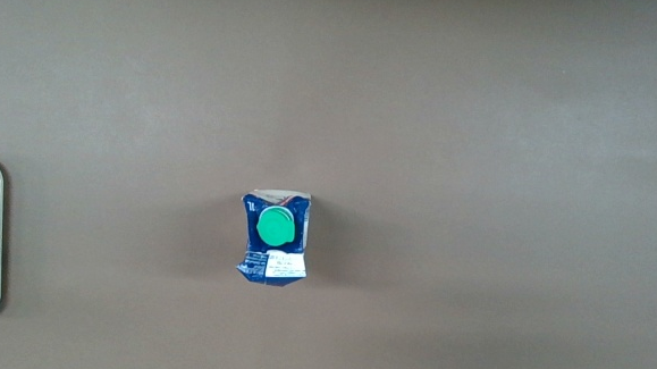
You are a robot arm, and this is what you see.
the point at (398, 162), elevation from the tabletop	0.0 centimeters.
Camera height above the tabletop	57.6 centimeters.
